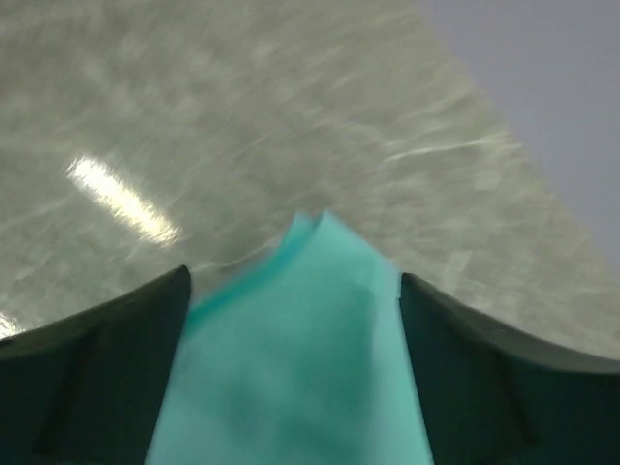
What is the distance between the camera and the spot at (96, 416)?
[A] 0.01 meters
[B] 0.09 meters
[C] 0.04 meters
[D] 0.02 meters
[B]
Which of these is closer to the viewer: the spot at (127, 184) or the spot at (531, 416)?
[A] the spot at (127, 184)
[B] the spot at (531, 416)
[B]
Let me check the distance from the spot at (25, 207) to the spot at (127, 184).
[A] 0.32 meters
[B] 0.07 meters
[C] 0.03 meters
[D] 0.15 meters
[B]
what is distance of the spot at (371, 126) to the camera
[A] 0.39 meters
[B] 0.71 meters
[A]
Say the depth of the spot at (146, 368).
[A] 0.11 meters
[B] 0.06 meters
[A]
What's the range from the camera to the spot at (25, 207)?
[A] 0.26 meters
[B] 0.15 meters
[A]
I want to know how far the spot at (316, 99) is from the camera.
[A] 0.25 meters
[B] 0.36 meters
[B]
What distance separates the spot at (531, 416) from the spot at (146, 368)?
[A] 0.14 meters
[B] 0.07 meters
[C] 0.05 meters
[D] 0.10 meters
[D]
